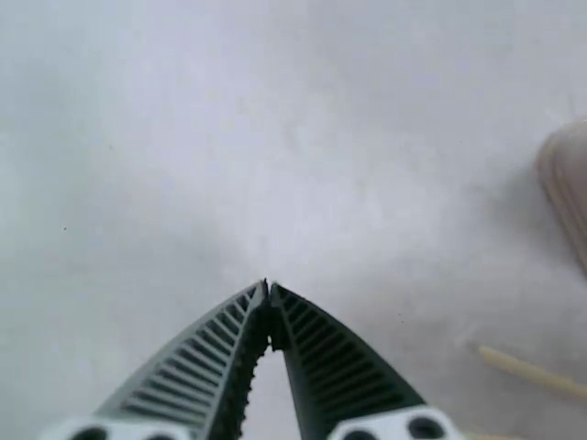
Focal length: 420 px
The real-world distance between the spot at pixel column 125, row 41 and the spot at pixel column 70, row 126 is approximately 3.7 centimetres.
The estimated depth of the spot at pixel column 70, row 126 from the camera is 15.5 centimetres.
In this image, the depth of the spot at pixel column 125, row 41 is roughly 15.4 centimetres.
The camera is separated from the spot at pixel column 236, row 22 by 15.2 centimetres.
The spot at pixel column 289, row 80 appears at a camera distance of 15.0 centimetres.
